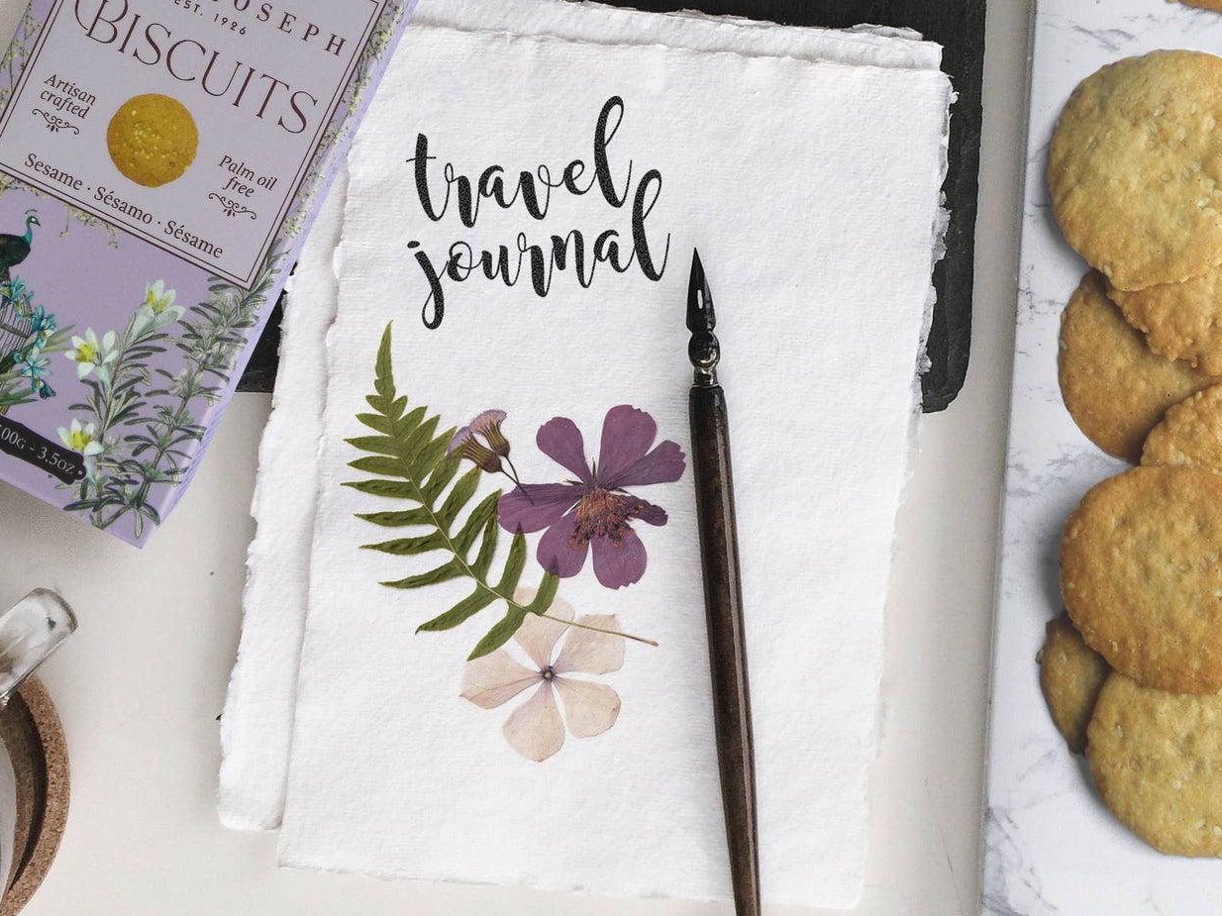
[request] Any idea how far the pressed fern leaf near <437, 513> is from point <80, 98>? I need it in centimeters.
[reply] 13.2 centimetres
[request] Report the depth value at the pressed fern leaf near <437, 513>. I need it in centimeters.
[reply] 45.5 centimetres
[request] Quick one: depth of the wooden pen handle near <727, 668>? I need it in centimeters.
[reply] 44.5 centimetres
